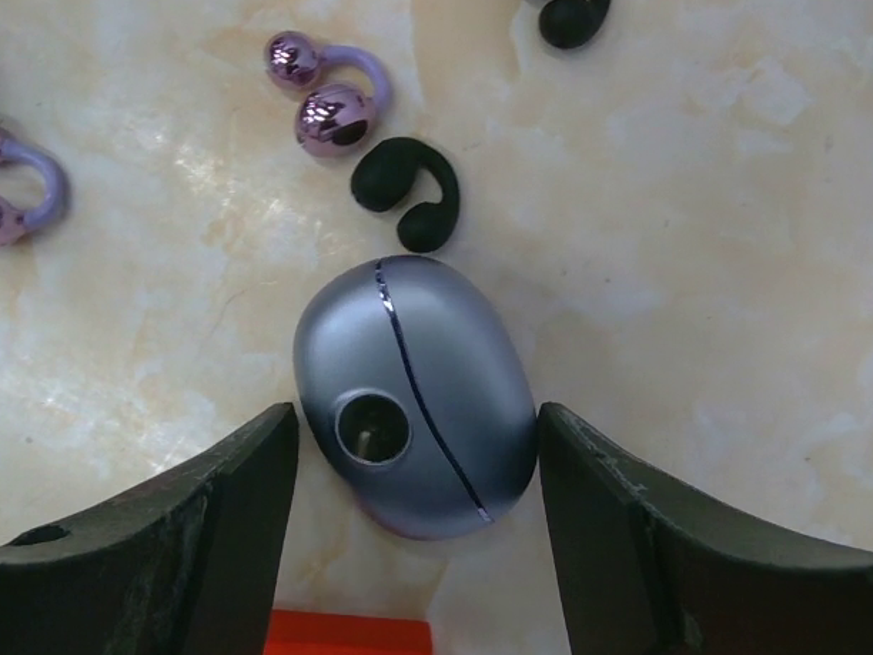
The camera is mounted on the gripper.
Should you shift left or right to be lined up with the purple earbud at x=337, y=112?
left
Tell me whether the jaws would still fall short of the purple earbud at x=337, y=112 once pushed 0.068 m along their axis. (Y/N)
N
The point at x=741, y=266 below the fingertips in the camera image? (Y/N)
N
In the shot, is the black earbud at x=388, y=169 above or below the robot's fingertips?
above
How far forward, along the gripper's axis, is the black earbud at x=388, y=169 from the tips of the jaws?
4.0 cm
